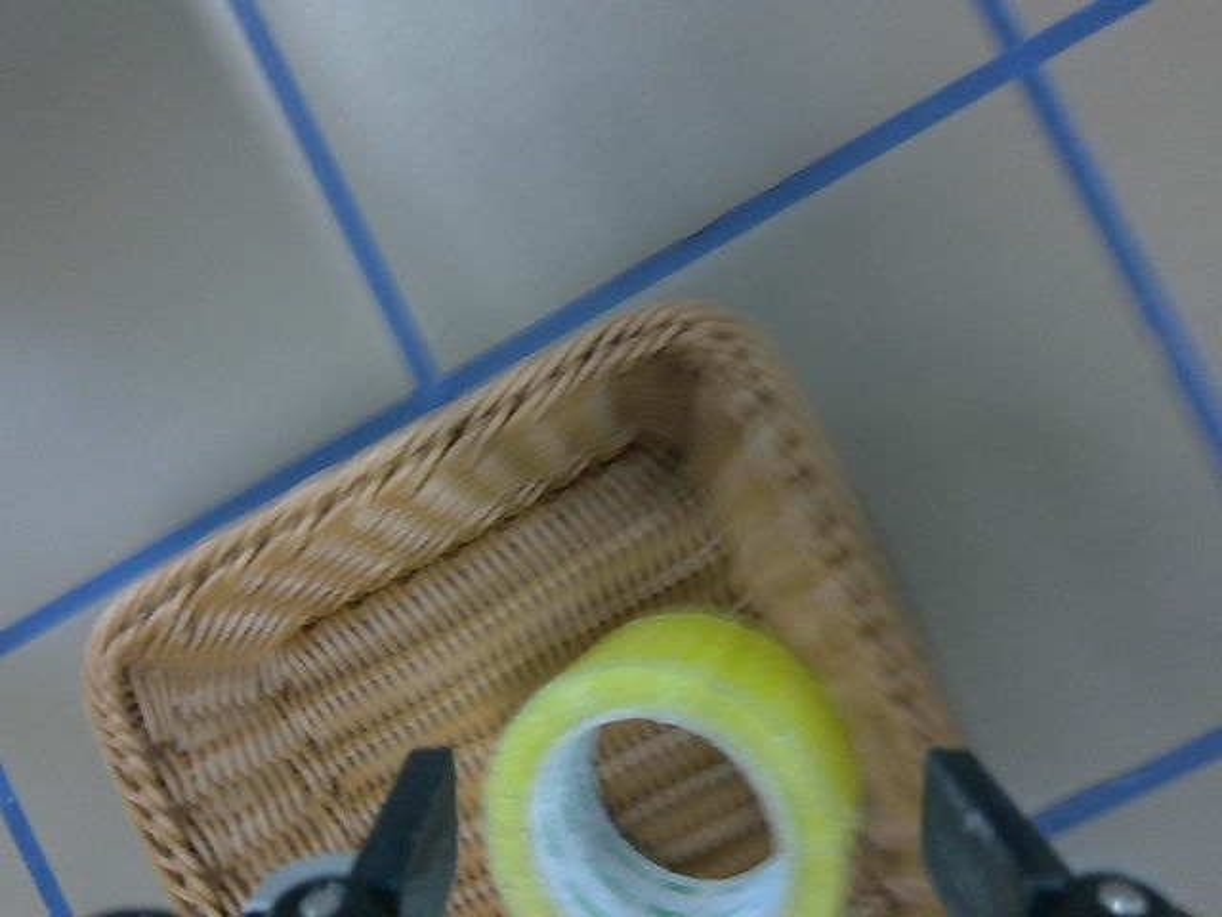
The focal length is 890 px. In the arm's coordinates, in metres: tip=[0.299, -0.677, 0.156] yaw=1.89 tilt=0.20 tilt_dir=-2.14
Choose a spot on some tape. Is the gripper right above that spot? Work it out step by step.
Tape: pixel (697, 673)
Going straight down, the gripper lands at: (704, 678)
Offset right in the image ≈ -0.002 m
Offset up in the image ≈ 0.001 m
Image right, in the arm's axes = (cos(yaw), sin(yaw)) = (cos(1.89), sin(1.89)) = (-0.314, 0.949)
Image up, in the arm's axes = (-sin(yaw), cos(yaw)) = (-0.949, -0.314)
Move = offset right × image right + offset up × image up = -0.002 × (-0.314, 0.949) + 0.001 × (-0.949, -0.314) = (0.000, -0.002) m
Target = tip + move = (0.299, -0.677) + (0.000, -0.002) = (0.299, -0.679) m
Distance to move = √(0.000² + (-0.002)²) = 0.002 m
Lined up (within 0.02 m)? 0.002 < 0.02, so yes
